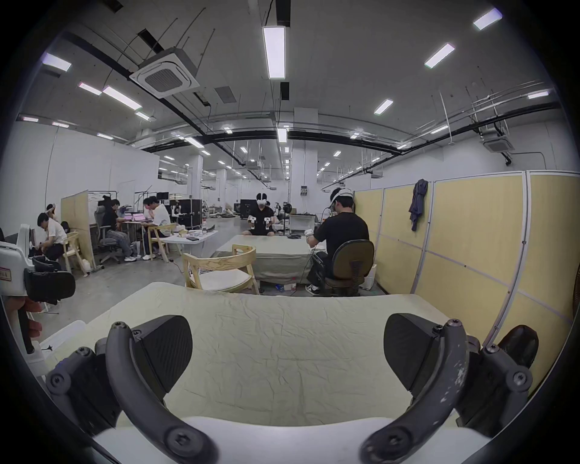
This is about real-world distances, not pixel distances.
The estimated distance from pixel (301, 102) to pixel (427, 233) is 6.84 meters.
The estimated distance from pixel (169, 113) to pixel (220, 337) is 8.39 meters.
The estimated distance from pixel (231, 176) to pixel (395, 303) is 8.83 meters.
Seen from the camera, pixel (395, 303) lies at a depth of 0.91 meters.
